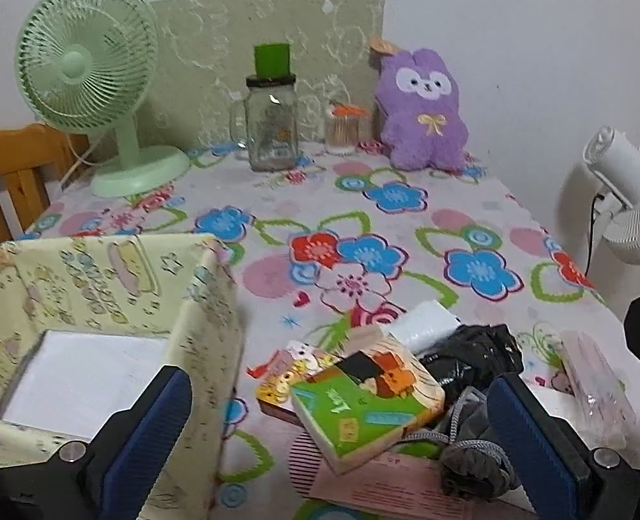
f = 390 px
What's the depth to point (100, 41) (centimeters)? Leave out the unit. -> 37
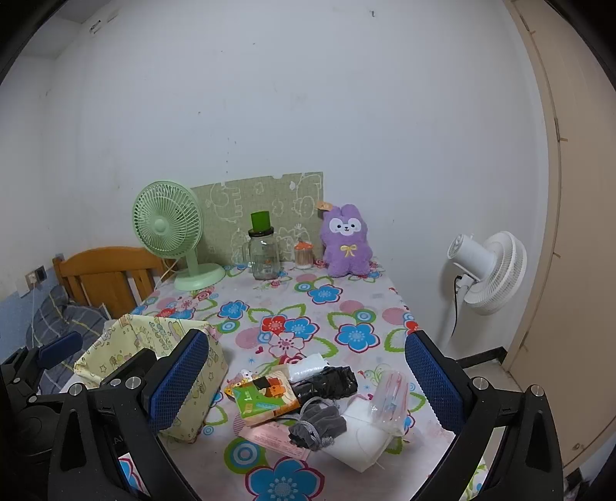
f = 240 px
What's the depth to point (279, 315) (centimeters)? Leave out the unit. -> 50
